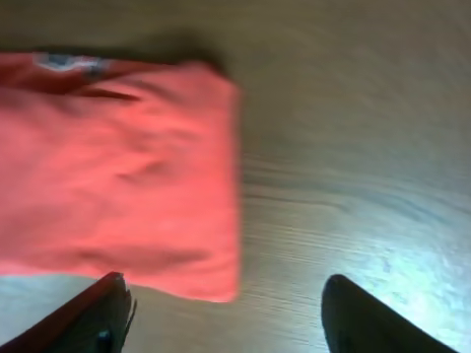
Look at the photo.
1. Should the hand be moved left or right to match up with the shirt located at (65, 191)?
left
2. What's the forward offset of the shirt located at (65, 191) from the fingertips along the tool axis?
approx. 128mm
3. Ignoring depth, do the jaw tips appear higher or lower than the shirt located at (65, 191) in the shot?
lower
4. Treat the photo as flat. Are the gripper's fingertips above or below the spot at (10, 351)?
above
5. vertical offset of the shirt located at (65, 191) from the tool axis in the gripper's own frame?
37mm down
